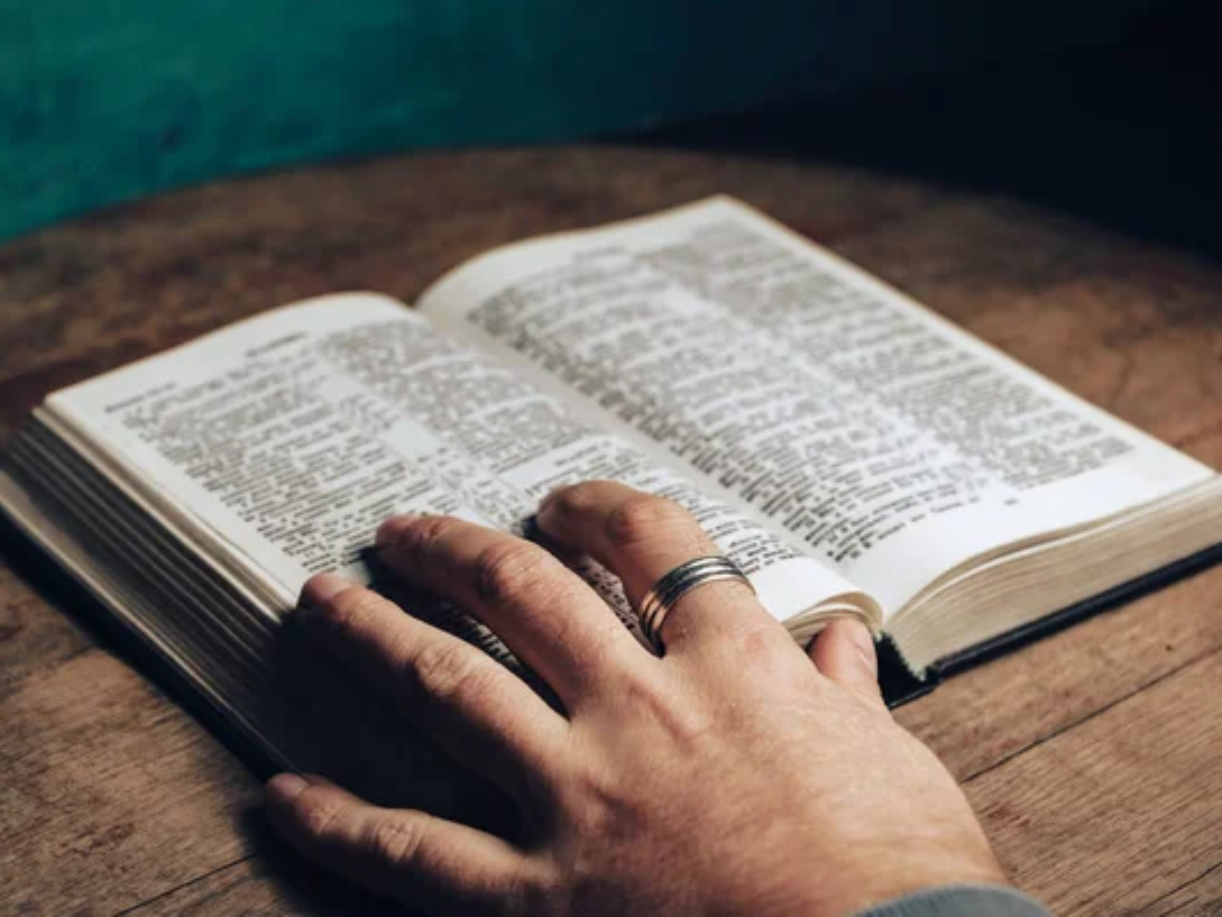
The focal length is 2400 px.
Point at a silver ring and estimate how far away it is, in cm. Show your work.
Location: (681, 591)
Endpoints: (639, 621), (731, 559)
Span in pixels = sqrt((731 - 639)**2 + (621 - 559)**2) = 111 px
Actual span ~ 2.2 cm
Depth = focal length * actual span / span in pixels = 2400 * 2.2 / 111 = 47.6 cm
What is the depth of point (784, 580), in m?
0.493
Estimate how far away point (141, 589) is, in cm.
51.9
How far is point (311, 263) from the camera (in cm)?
68.3
